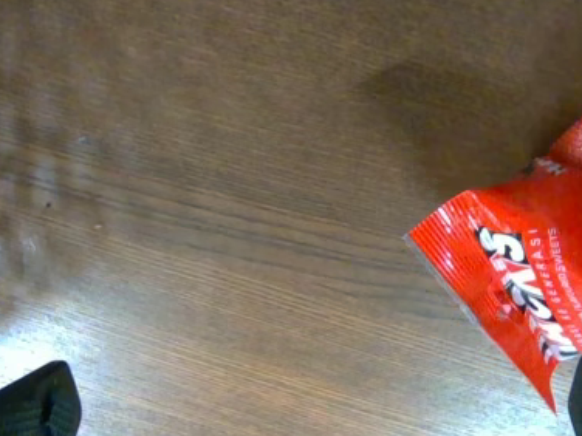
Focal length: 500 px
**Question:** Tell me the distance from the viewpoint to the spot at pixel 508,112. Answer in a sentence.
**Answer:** In camera coordinates, the spot at pixel 508,112 has a depth of 21.7 cm.

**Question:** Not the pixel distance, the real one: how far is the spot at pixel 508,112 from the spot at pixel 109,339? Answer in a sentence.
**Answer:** The distance of the spot at pixel 508,112 from the spot at pixel 109,339 is about 23.8 cm.

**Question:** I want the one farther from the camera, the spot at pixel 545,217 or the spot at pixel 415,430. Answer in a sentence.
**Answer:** Between the spot at pixel 545,217 and the spot at pixel 415,430, the one lying at greater depth is the spot at pixel 415,430.

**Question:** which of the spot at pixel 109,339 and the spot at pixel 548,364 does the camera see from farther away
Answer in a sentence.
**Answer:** Of the spot at pixel 109,339 and the spot at pixel 548,364, the one with the larger depth is the spot at pixel 109,339.

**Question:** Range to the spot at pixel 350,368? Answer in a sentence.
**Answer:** Measured from the camera, the spot at pixel 350,368 is 26.3 cm away.

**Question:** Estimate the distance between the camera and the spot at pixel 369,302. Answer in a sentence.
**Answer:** The range from the camera to the spot at pixel 369,302 is 25.2 cm.

